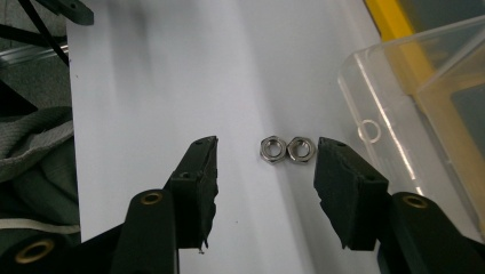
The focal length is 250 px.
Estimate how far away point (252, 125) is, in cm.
22.8
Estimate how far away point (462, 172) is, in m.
0.178
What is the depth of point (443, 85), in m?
0.175
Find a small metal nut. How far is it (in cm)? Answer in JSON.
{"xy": [271, 140], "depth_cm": 21.5}
